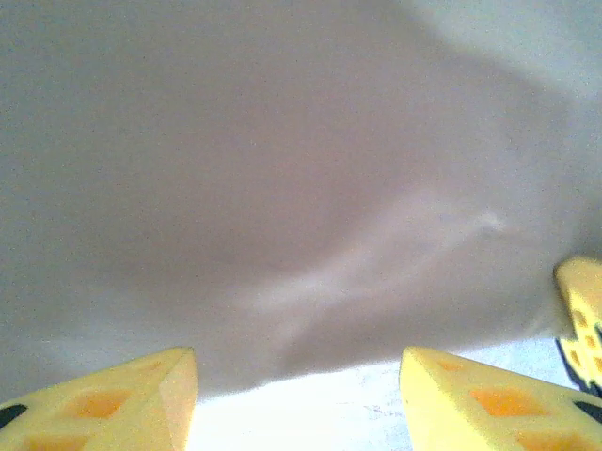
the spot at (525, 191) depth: 22.0 centimetres.
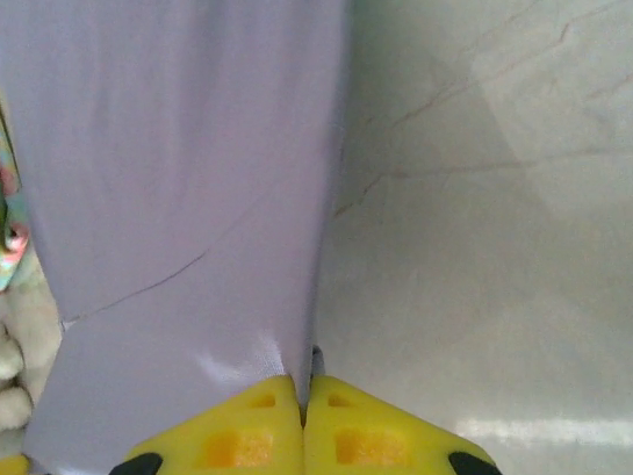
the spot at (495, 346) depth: 13.2 centimetres.
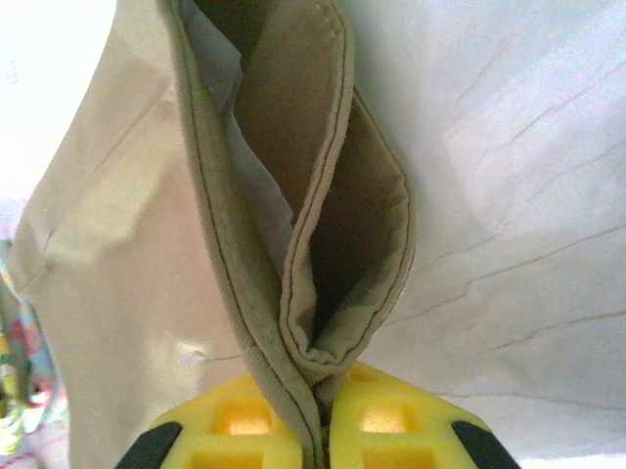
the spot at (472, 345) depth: 9.9 centimetres.
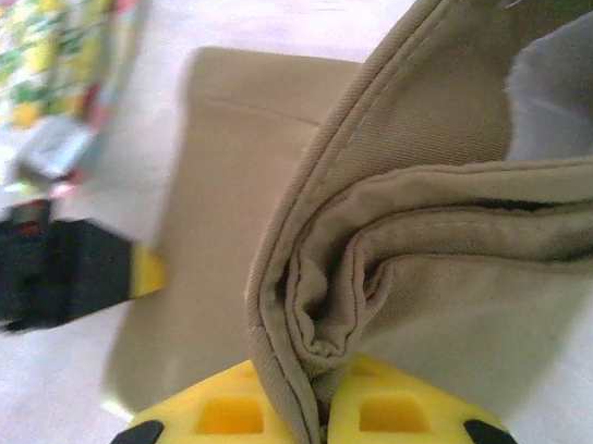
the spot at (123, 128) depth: 35.3 centimetres.
